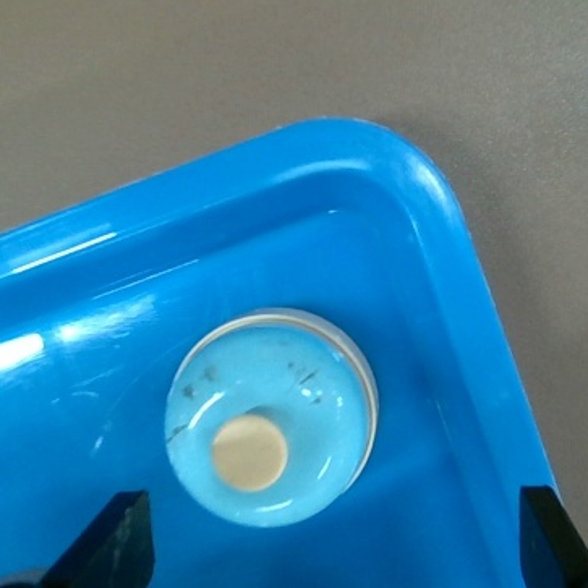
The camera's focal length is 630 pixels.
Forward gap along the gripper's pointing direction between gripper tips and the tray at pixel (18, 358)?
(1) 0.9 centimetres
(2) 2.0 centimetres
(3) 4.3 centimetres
(3) 4.3 centimetres
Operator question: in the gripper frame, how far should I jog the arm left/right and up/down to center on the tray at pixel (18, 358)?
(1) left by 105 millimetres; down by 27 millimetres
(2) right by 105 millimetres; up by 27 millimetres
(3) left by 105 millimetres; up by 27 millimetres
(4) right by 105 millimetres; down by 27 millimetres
(3) left by 105 millimetres; up by 27 millimetres
